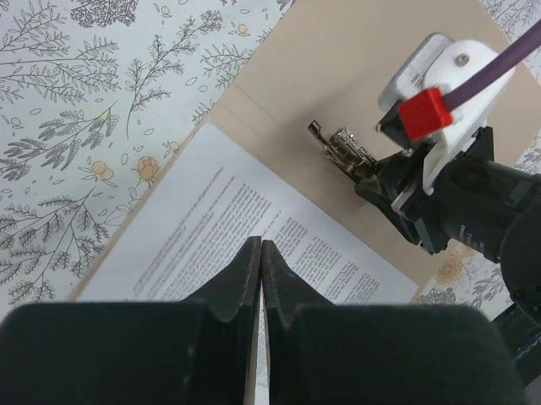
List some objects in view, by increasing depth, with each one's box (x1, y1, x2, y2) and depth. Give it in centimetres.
1. white printed paper: [79, 124, 418, 304]; 30.0 cm
2. beige cardboard folder: [207, 0, 541, 287]; 30.8 cm

